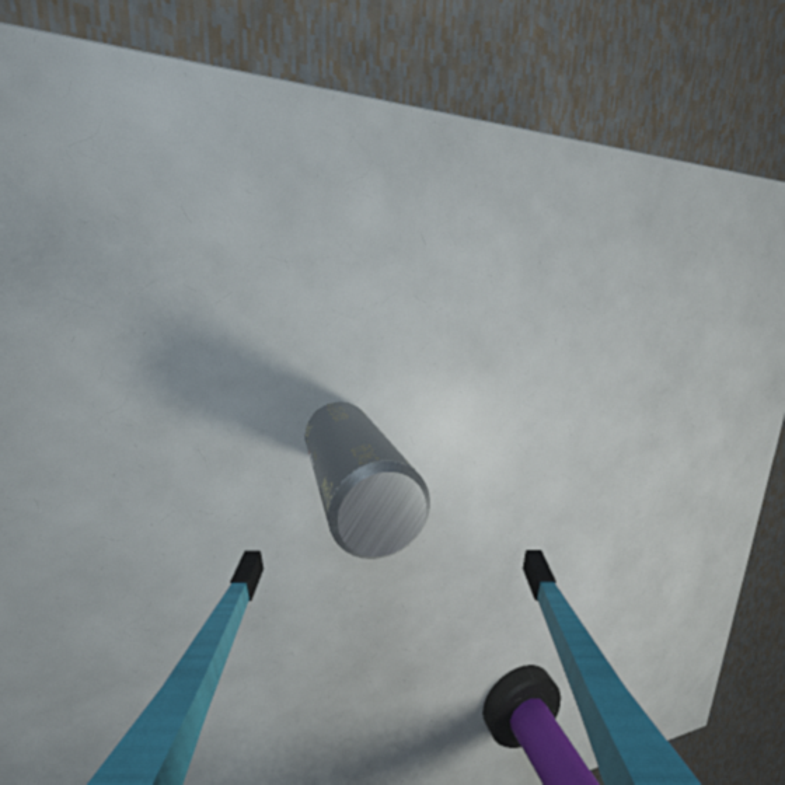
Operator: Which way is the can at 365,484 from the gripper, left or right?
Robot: left
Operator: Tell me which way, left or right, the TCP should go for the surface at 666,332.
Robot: right
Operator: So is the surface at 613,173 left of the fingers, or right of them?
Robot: right
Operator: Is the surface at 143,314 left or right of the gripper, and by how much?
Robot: left: 0.165 meters
